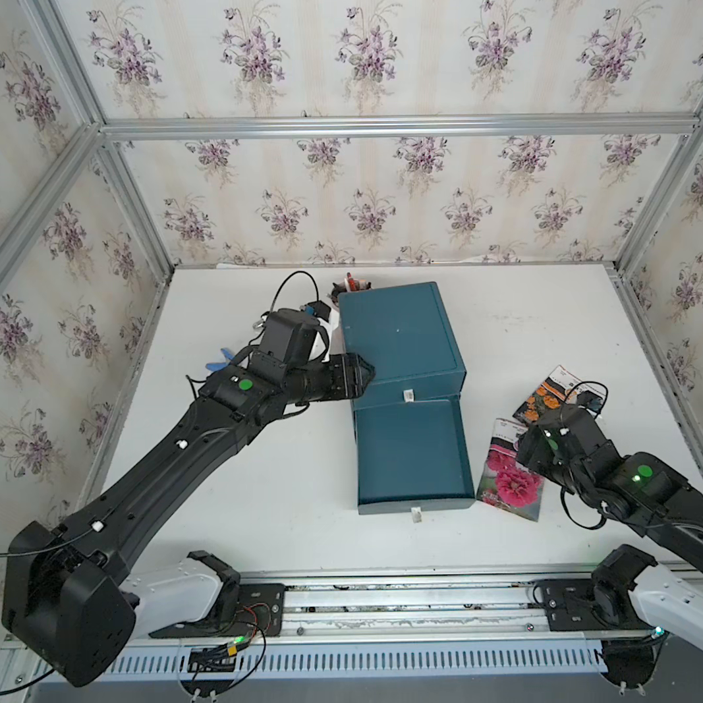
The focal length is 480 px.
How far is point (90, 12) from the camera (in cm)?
81.3
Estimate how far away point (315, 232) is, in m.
1.187
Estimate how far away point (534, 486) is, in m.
0.866
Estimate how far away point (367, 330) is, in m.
0.818
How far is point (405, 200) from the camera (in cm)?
113.4
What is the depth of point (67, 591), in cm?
37.7
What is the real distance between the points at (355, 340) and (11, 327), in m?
0.539
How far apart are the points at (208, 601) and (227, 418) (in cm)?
28.3
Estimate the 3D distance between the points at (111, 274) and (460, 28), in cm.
85.7
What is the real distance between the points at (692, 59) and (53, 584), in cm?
122.4
